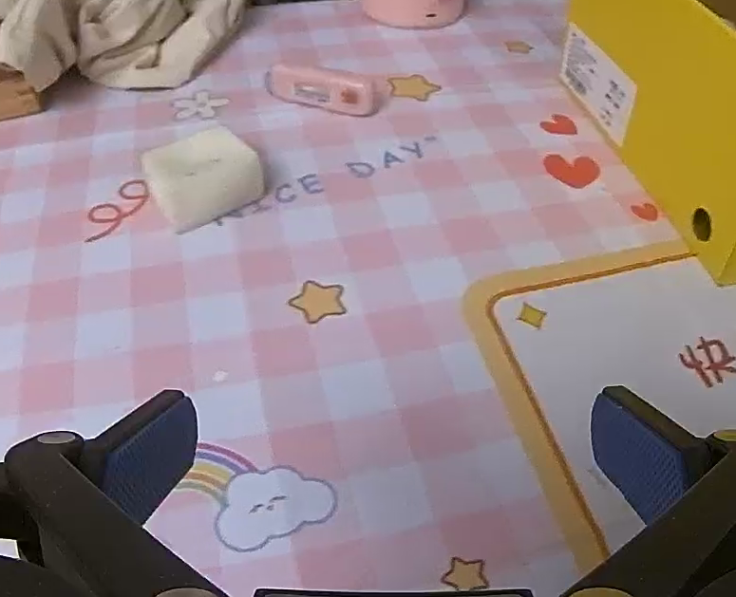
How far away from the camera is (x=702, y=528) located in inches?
2.91

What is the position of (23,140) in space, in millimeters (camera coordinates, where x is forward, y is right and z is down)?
(416, -226, -98)

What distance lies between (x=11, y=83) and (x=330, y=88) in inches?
8.19

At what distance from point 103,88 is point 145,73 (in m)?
0.036

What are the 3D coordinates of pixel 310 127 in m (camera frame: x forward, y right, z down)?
(0.429, -0.036, -0.105)

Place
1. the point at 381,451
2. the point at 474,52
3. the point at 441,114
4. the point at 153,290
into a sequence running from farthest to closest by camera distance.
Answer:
the point at 474,52 → the point at 441,114 → the point at 153,290 → the point at 381,451

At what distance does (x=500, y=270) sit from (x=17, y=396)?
23.5 centimetres

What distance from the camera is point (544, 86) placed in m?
0.476

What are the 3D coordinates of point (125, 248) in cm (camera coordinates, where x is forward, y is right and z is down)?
(35.2, -12.5, -2.4)

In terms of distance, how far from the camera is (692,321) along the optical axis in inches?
12.78

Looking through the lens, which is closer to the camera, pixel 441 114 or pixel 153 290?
pixel 153 290

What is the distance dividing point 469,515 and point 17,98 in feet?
1.238

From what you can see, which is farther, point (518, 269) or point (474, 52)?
point (474, 52)

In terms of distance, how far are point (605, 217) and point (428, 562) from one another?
22.2cm

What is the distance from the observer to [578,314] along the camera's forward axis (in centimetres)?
32.7

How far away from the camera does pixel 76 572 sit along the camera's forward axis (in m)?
0.073

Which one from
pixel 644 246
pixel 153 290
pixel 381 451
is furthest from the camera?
pixel 644 246

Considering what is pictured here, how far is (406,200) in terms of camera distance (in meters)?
0.383

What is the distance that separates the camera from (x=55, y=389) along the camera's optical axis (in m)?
0.289

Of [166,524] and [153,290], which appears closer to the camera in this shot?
[166,524]

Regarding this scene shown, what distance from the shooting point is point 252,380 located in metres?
0.298

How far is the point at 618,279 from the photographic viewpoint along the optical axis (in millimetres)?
344

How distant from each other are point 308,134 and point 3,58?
0.637 feet
